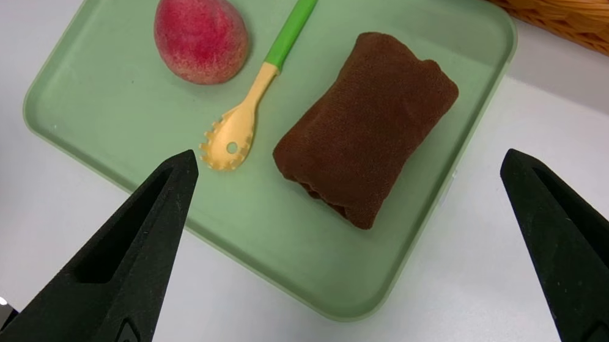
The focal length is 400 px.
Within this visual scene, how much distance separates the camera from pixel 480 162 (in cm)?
29.3

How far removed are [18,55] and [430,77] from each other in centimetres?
41.4

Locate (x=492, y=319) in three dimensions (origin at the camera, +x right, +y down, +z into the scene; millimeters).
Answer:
(130, 103, 267)

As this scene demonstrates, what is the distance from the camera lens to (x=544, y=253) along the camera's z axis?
9.2 cm

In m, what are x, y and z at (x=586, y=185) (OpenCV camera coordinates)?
(0.200, 0.011, 0.274)

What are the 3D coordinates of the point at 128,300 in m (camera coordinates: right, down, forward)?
(-0.033, 0.024, 0.074)

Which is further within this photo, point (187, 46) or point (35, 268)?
point (35, 268)

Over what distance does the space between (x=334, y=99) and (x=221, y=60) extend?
105 millimetres

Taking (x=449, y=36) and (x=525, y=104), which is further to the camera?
(x=449, y=36)

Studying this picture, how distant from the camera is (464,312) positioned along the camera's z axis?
0.891ft

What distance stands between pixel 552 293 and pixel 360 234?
21.2 cm

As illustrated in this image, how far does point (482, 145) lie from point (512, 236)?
7.0 centimetres

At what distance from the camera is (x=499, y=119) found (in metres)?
0.297

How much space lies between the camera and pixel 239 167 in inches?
13.10

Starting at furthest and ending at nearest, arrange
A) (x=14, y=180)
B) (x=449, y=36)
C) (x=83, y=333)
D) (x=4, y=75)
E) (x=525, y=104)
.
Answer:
1. (x=4, y=75)
2. (x=14, y=180)
3. (x=449, y=36)
4. (x=525, y=104)
5. (x=83, y=333)

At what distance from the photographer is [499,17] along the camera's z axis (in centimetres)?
30.7

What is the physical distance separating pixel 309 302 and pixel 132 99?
0.244 meters

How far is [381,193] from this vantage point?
0.860ft

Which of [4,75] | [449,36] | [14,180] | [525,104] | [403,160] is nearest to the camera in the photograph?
[403,160]

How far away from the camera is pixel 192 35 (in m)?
0.295

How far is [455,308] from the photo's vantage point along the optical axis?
274mm

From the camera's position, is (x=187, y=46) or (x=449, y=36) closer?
(x=187, y=46)

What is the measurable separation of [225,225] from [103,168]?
0.437 feet
